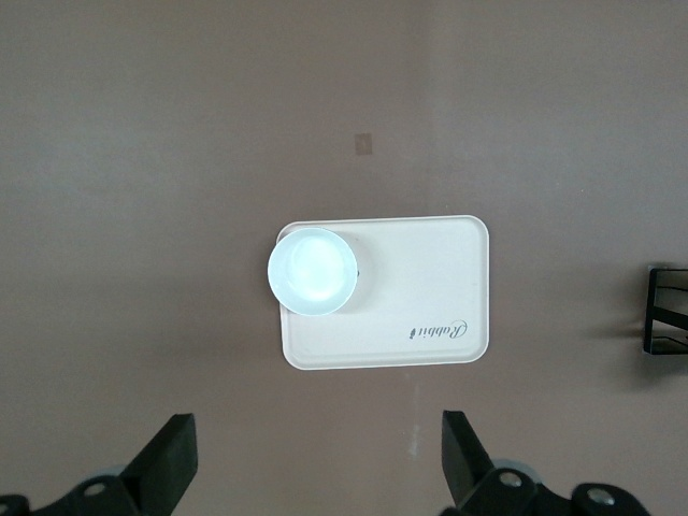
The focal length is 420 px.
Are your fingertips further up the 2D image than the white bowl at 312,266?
No.
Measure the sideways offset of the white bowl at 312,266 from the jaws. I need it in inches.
Estimate: 1.6in left.
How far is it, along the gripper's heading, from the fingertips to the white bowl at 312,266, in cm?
Roughly 42.8cm.
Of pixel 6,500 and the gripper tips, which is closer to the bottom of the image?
Pixel 6,500 is nearer the bottom of the image than the gripper tips.
